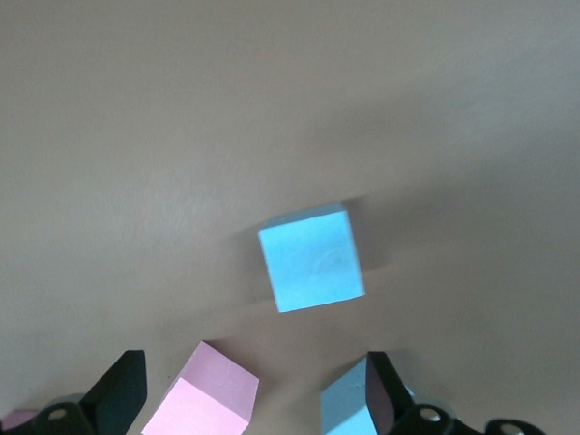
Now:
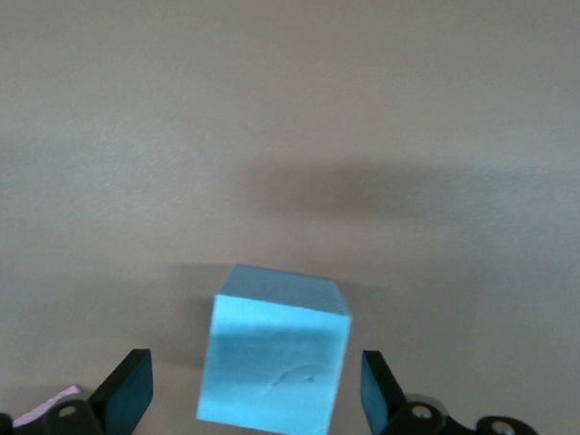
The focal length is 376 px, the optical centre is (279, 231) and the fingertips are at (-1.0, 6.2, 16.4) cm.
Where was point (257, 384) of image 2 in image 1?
[306, 276]
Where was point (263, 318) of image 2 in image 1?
[292, 234]
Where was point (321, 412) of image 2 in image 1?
[354, 278]
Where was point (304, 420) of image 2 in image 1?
[345, 287]
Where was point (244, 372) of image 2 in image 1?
[295, 273]
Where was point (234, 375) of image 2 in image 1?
[290, 277]
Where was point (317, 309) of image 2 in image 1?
[323, 215]
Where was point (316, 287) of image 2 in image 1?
[326, 207]
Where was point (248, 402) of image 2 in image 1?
[306, 290]
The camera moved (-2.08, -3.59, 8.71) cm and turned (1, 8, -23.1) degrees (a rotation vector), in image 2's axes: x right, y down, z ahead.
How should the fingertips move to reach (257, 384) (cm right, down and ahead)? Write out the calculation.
Same point in image 1: (306, 276)
Lens distortion: small
Corrected for the turn = (306, 276) rotated by (-1, -8, 23.1) degrees = (234, 279)
Parallax in y = 279 - 384 = -105 px
Pixels from centre = 279 - 231 = 48 px
Depth = (focal length × move down - pixels from centre × move ahead) / parallax = (376 × (-3.59) - 48 × 8.71) / (-105) = (-1349.84 - 418.08) / (-105) = -1767.92 / (-105) = 16.8 cm
Right of the camera = (x - centre x) × depth / focal length = (257 - 279) × 16.8 / 376 = -1.0 cm
Down from the camera = (y - centre y) × depth / focal length = (384 - 231) × 16.8 / 376 = 6.8 cm
Offset = (right, down, depth) - fingertips = (-1.0, 6.8, 16.8) - (-1.0, 6.2, 16.4) = (0.0, 0.6, 0.4) cm
Would the fingertips close on that exact spot? yes
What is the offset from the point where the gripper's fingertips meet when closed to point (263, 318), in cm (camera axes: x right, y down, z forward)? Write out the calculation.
Same point in image 1: (292, 234)
Lens distortion: small
Corrected for the turn = (292, 234) rotated by (-1, -8, 23.1) degrees = (237, 235)
Parallax in y = 235 - 318 = -83 px
Pixels from centre = 235 - 231 = 4 px
Depth = (focal length × move down - pixels from centre × move ahead) / parallax = (376 × (-3.59) - 4 × 8.71) / (-83) = (-1349.84 - 34.84) / (-83) = -1384.68 / (-83) = 16.7 cm
Right of the camera = (x - centre x) × depth / focal length = (263 - 279) × 16.7 / 376 = -0.7 cm
Down from the camera = (y - centre y) × depth / focal length = (318 - 231) × 16.7 / 376 = 3.9 cm
Offset = (right, down, depth) - fingertips = (-0.7, 3.9, 16.7) - (-1.0, 6.2, 16.4) = (0.3, -2.3, 0.3) cm
Would the fingertips close on that exact spot? no
